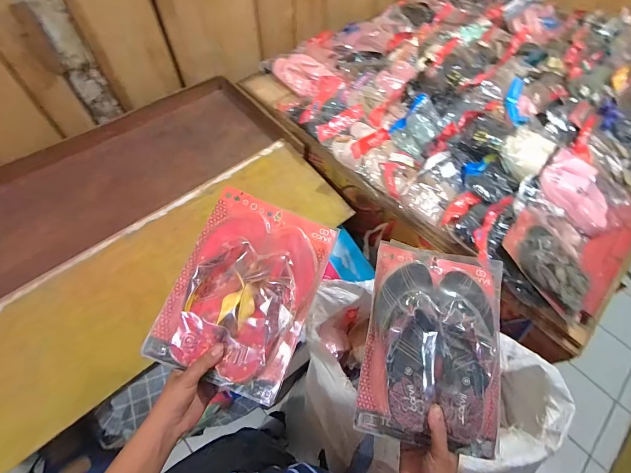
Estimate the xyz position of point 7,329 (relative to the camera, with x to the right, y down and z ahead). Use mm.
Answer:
(-753, 227, 781)

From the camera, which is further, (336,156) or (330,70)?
(330,70)

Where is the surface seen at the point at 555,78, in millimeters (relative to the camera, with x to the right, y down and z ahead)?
(947, -623, 1265)

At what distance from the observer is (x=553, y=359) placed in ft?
2.903

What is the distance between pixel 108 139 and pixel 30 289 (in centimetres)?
55.9

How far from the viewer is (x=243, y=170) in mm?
1111

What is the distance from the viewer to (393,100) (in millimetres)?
1215

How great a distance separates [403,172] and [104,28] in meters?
1.045

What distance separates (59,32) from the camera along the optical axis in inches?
36.24

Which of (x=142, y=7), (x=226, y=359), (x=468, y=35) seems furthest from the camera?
(x=468, y=35)

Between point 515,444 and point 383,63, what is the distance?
135.9 cm

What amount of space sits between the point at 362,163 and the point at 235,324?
2.302 feet

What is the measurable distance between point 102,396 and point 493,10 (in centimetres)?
220.7

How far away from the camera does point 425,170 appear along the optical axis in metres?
0.993

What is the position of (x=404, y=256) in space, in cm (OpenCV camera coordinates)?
(15.4, 3.6, 55.9)

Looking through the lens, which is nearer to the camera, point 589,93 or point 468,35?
point 589,93

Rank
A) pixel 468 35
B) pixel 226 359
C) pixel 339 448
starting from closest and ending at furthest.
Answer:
1. pixel 226 359
2. pixel 339 448
3. pixel 468 35

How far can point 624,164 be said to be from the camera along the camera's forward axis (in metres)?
1.065

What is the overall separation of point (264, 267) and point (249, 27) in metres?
1.251

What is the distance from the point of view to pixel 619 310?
169.8 centimetres

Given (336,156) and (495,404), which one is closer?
(495,404)

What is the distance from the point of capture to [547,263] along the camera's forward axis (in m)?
0.849

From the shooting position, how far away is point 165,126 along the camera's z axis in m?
1.172
